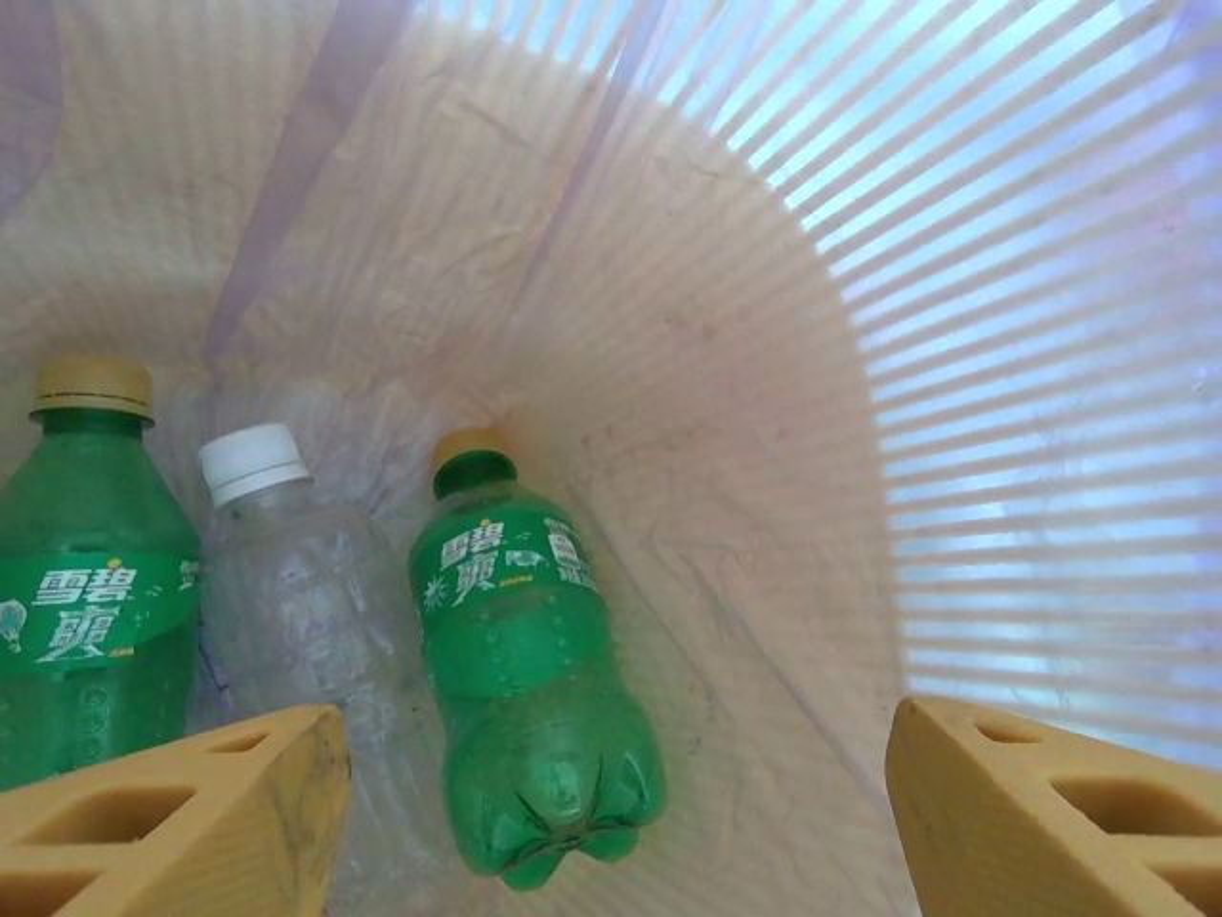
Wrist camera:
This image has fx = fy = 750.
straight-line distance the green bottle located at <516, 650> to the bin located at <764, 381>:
10 centimetres
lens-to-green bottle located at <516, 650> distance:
21 centimetres
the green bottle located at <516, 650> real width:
6 centimetres
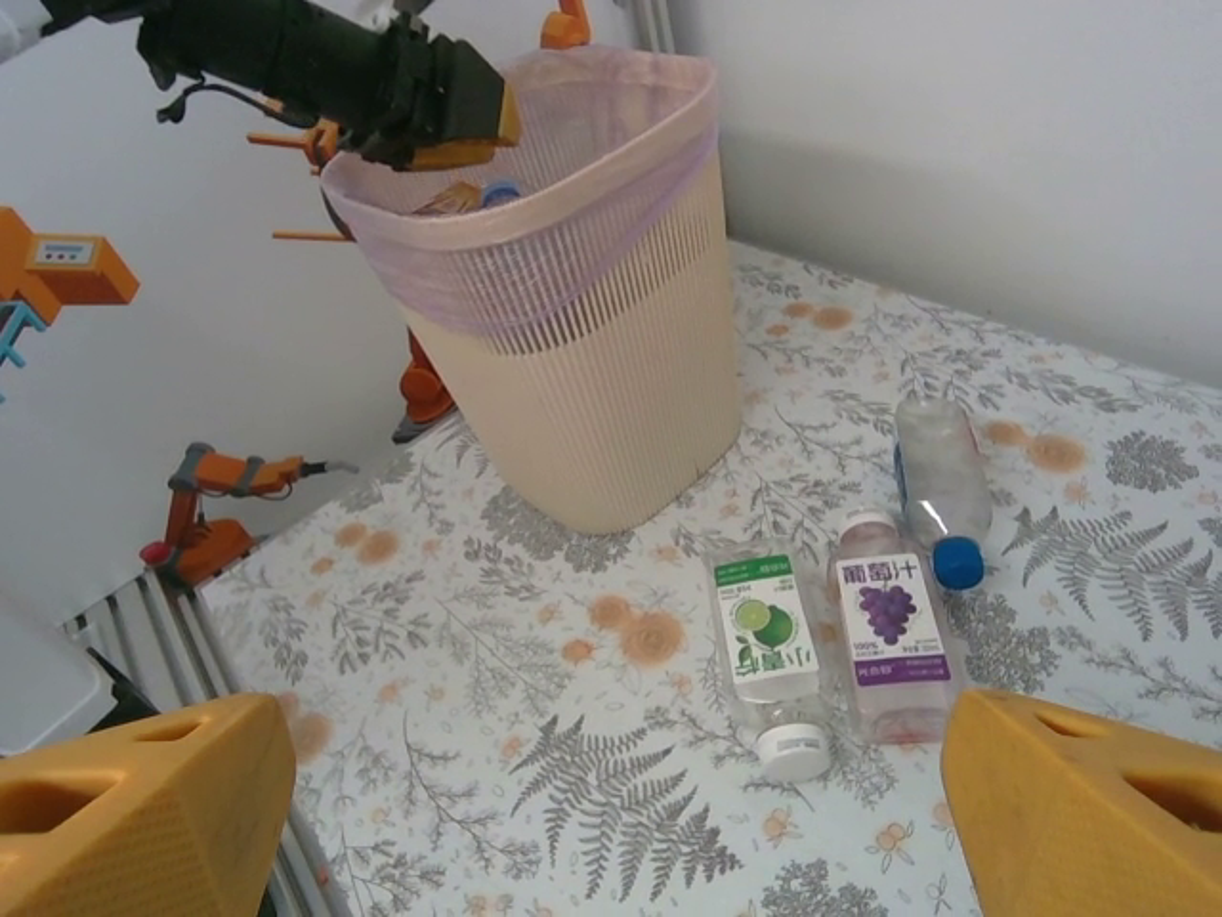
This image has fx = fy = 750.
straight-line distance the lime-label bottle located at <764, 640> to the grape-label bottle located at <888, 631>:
7 centimetres
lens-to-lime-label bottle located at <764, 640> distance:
47 centimetres
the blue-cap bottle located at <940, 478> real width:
6 centimetres
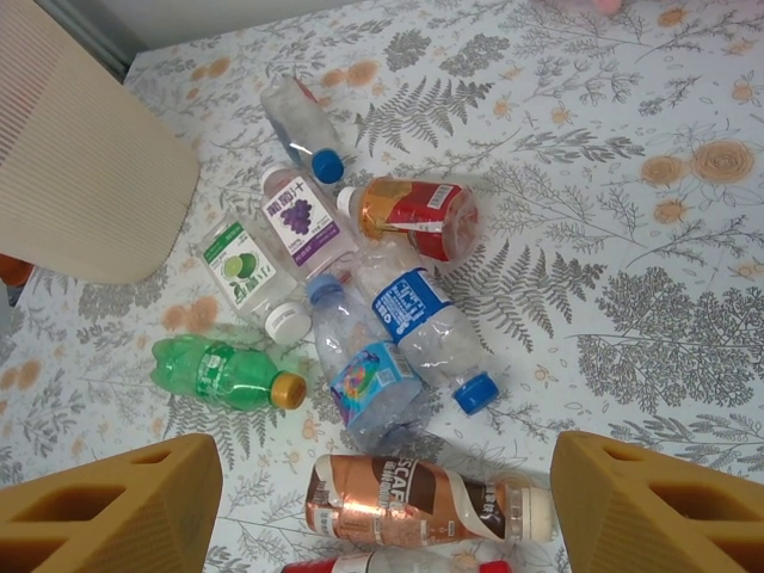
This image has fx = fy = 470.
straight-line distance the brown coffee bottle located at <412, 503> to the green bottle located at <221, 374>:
20 centimetres
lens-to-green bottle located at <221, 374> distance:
40 centimetres
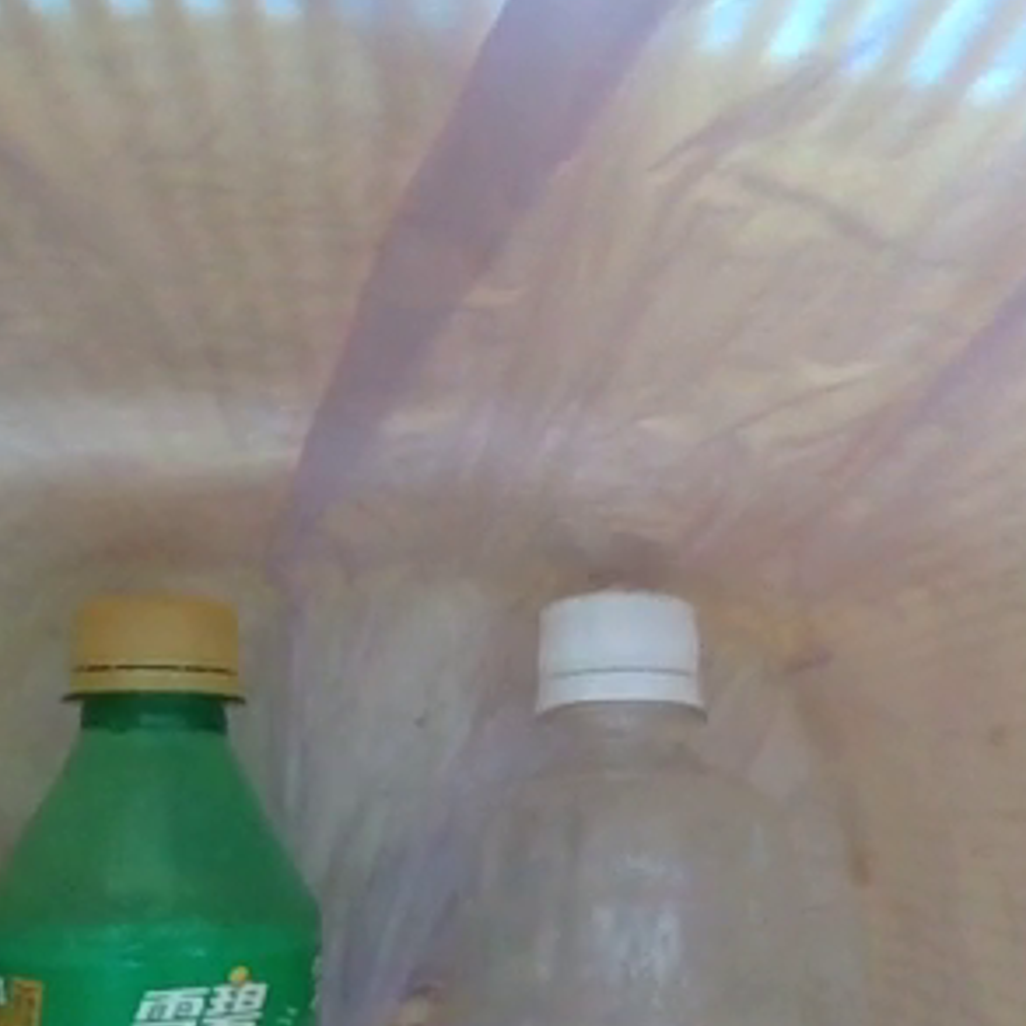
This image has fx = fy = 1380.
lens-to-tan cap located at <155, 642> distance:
23 centimetres
